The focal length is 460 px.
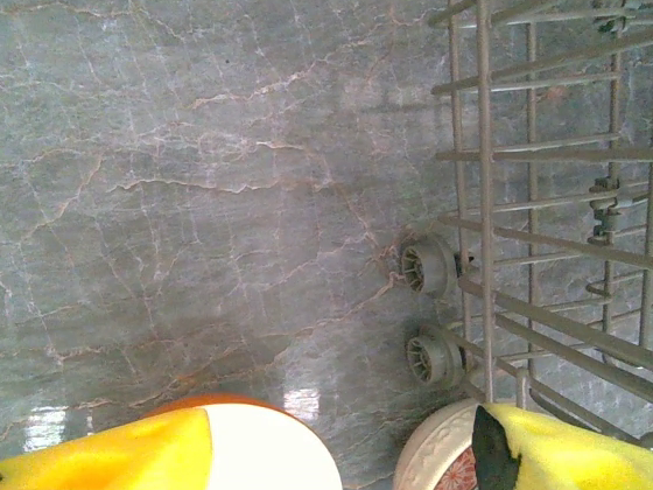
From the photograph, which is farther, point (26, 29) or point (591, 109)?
point (591, 109)

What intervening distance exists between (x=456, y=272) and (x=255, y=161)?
119mm

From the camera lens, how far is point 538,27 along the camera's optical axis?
26.5 centimetres

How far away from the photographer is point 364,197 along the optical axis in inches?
9.71

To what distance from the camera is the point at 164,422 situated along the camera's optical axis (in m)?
0.083

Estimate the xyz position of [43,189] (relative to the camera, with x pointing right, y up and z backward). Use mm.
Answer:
(-121, 24, -198)

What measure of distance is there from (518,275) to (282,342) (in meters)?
0.155

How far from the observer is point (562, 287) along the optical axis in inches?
11.90

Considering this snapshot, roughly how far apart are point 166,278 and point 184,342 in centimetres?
3.4

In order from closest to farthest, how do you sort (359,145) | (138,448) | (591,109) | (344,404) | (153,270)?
(138,448) < (153,270) < (359,145) < (344,404) < (591,109)

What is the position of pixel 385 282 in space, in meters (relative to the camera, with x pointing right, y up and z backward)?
(0.033, -0.022, -0.258)

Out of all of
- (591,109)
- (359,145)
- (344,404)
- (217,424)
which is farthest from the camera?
(591,109)

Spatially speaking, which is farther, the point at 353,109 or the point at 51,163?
the point at 353,109

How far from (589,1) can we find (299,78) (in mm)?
187

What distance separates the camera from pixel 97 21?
19.5 cm

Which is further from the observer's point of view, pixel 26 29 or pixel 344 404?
pixel 344 404

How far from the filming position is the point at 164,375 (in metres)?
0.227

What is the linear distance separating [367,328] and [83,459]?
0.198 m

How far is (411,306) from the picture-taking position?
0.874 feet

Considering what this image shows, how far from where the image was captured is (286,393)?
0.249 metres

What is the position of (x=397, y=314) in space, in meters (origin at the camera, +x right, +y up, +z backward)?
(0.041, -0.040, -0.264)

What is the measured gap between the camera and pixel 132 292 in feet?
0.709

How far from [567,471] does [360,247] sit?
0.615 ft
